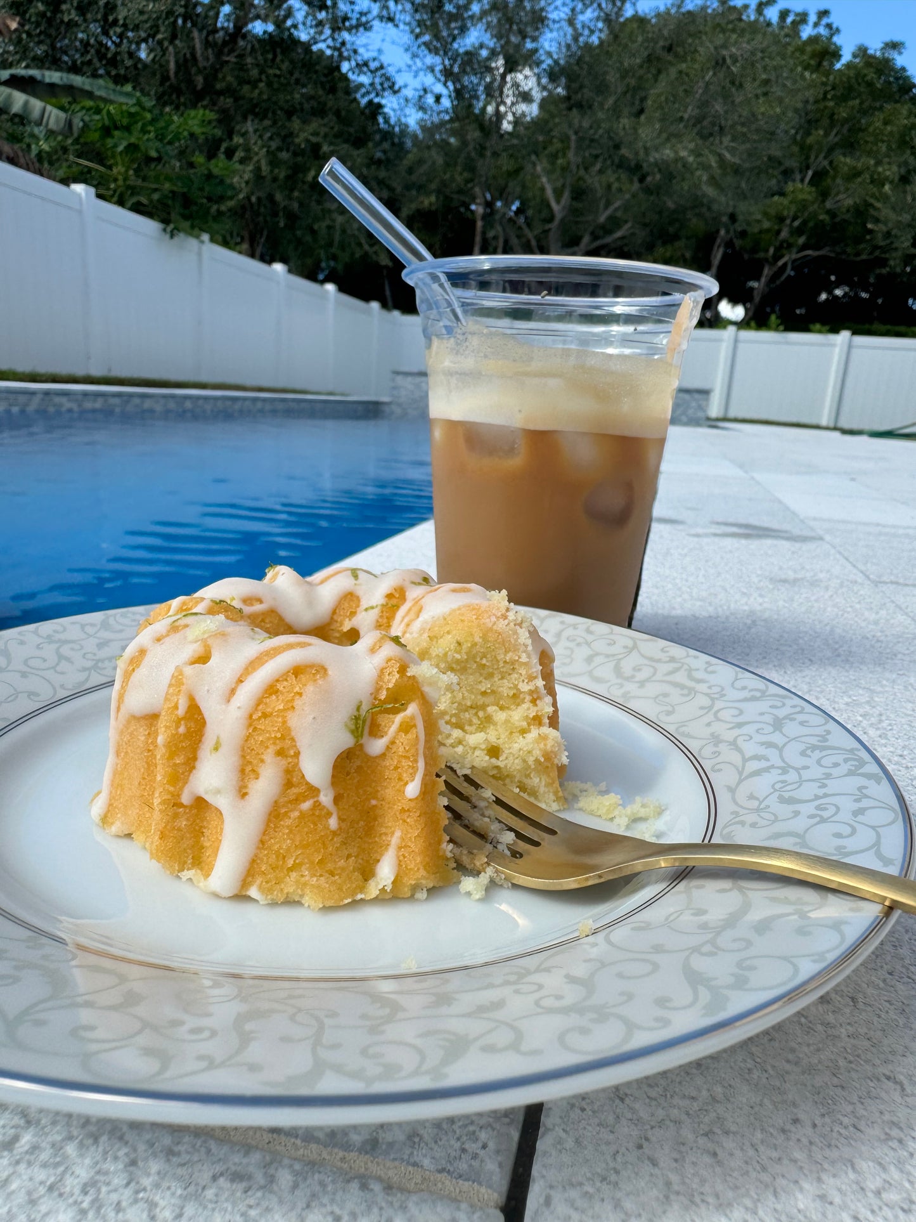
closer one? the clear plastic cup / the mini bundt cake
The mini bundt cake.
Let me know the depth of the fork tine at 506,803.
Roughly 24.8 centimetres.
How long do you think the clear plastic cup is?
Roughly 9.8 centimetres.
